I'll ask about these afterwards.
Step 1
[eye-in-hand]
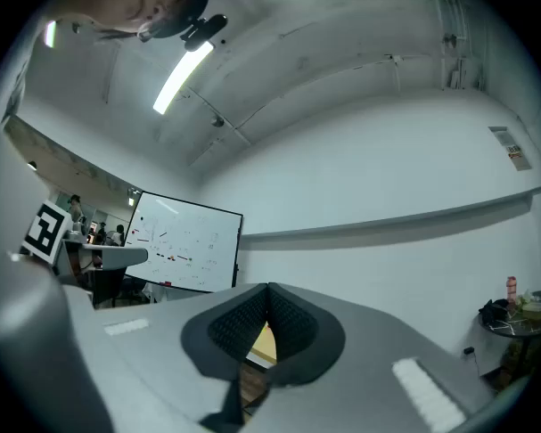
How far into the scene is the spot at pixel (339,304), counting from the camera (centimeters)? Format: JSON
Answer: {"estimate_cm": 7.0}
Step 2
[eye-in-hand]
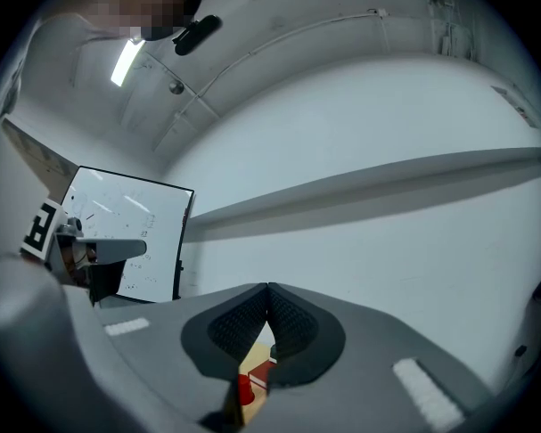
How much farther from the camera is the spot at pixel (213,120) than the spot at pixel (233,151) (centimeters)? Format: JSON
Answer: {"estimate_cm": 68.8}
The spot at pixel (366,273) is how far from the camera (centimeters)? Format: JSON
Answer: {"estimate_cm": 44.6}
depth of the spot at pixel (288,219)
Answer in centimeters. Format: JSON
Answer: {"estimate_cm": 71.1}
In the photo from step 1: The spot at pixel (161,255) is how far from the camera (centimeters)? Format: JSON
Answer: {"estimate_cm": 105.3}
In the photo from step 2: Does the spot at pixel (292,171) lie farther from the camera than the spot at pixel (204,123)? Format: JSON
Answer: {"estimate": false}
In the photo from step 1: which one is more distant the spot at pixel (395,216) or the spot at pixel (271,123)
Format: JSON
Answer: {"estimate": "spot at pixel (271,123)"}
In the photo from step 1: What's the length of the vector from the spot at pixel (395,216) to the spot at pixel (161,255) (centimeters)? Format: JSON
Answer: {"estimate_cm": 193.4}
